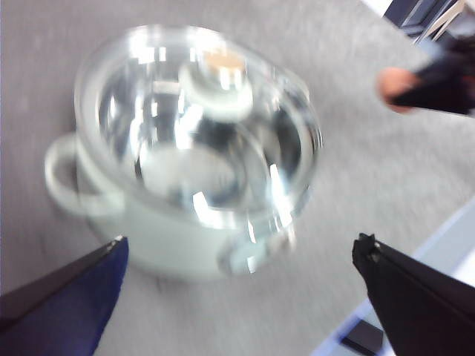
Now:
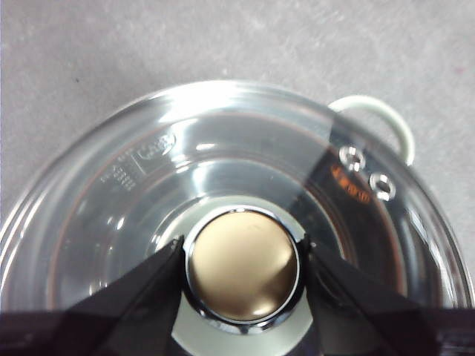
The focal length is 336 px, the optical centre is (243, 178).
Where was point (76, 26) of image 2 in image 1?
[100, 40]
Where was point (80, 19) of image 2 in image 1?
[104, 37]
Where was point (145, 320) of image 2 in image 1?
on the gripper
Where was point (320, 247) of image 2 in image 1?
on the gripper
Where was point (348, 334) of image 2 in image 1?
on the gripper
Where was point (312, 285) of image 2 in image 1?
on the gripper
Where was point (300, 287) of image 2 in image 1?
on the gripper
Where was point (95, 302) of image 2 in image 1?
on the gripper
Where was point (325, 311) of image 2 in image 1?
on the gripper
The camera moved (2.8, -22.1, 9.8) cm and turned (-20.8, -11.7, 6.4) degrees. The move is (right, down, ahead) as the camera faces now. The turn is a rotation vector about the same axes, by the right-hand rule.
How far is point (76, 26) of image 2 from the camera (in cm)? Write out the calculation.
Match in image 1: (100, 40)
Lens distortion: small
With the camera's turn undone = (100, 40) rotated by (20.8, 11.7, -6.4) degrees = (128, -99)
Parallax in y = -99 − 26 = -125 px
Pixels from centre = -99 − 178 = -277 px
Depth = (focal length × move down − pixels from centre × move ahead) / parallax = (336 × (-22.1) − (-277) × 9.8) / (-125) = (-7425.6 − (-2714.6)) / (-125) = -4711 / (-125) = 37.7 cm
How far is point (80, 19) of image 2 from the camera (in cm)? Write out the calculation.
Match in image 1: (104, 37)
Lens distortion: small
With the camera's turn undone = (104, 37) rotated by (20.8, 11.7, -6.4) degrees = (132, -104)
Parallax in y = -104 − 19 = -123 px
Pixels from centre = -104 − 178 = -282 px
Depth = (focal length × move down − pixels from centre × move ahead) / parallax = (336 × (-22.1) − (-282) × 9.8) / (-123) = (-7425.6 − (-2763.6)) / (-123) = -4662 / (-123) = 37.9 cm
